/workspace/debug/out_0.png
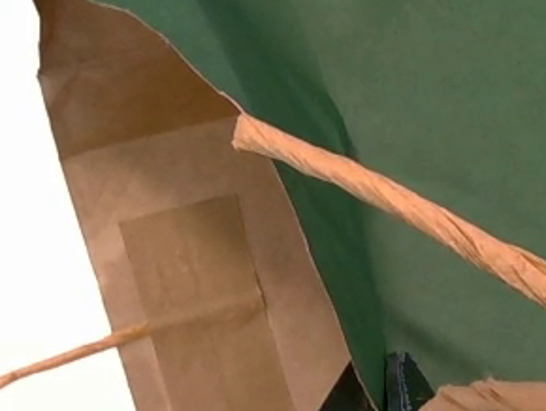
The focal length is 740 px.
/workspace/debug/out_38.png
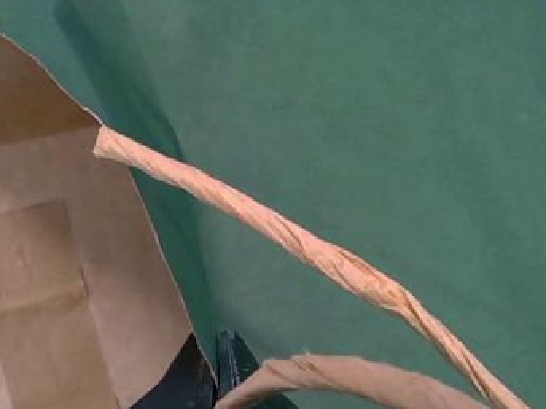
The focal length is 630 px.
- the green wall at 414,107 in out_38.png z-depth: 11 inches
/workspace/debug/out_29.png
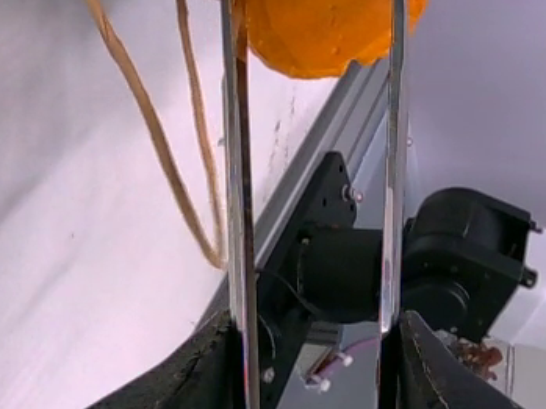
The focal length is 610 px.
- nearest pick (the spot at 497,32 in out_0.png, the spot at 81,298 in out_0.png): The spot at 497,32 in out_0.png
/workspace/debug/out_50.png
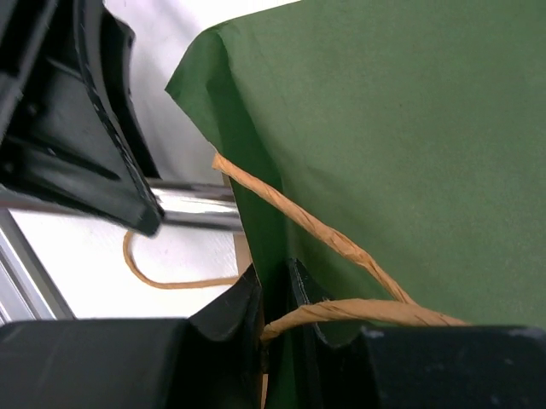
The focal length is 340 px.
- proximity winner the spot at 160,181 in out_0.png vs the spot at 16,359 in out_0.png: The spot at 160,181 in out_0.png
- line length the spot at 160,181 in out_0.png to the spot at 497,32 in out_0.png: 5 inches
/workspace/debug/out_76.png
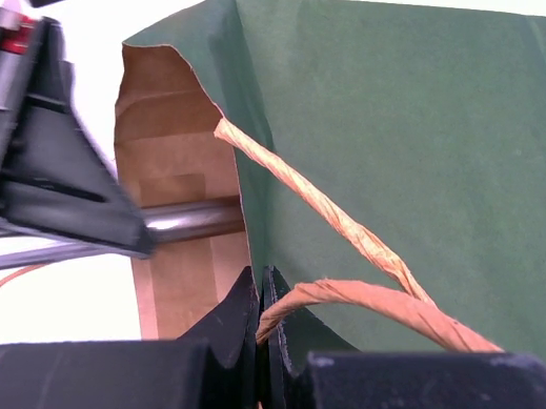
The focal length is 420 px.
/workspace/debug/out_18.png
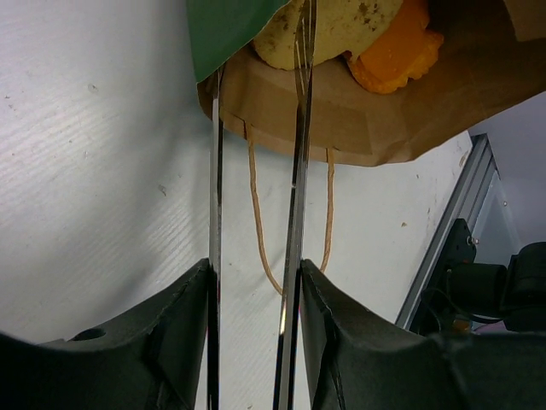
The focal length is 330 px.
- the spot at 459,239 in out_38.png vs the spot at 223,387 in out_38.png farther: The spot at 459,239 in out_38.png
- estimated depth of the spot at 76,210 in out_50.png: 7 inches
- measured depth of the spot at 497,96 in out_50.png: 9 inches
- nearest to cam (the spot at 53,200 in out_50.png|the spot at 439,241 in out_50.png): The spot at 53,200 in out_50.png
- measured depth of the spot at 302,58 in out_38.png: 10 inches
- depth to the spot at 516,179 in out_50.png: 9 inches
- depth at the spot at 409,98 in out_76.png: 11 inches
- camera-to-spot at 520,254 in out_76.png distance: 11 inches
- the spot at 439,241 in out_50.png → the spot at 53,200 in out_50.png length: 9 inches
